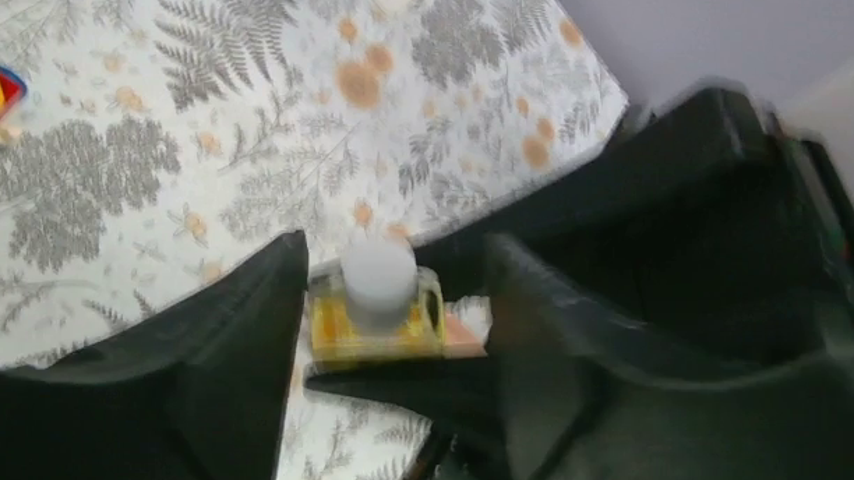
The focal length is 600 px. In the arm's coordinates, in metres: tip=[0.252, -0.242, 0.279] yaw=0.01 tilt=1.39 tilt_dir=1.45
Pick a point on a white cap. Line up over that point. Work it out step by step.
White cap: pixel (377, 261)
Going straight down, the gripper lands at: (132, 375)
Error right in the picture ≈ -0.014 m, ignoring height (the point only appears right of the landing spot because of the viewpoint)
Error up in the picture ≈ -0.012 m, ignoring height (the point only appears above the landing spot because of the viewpoint)
Picture right, in the arm's axes = (cos(yaw), sin(yaw)) = (cos(0.01), sin(0.01)) = (1.000, 0.010)
Picture up, in the arm's axes = (-sin(yaw), cos(yaw)) = (-0.010, 1.000)
Move = error right * picture right + error up * picture up = -0.014 * (1.000, 0.010) + (-0.012) * (-0.010, 1.000) = (-0.014, -0.012) m
Target = tip + move = (0.252, -0.242) + (-0.014, -0.012) = (0.238, -0.254) m
Distance to move = sqrt((-0.014)^2 + (-0.012)^2) = 0.018 m
Lined up already (within 0.02 m)? 0.018 < 0.02, so yes
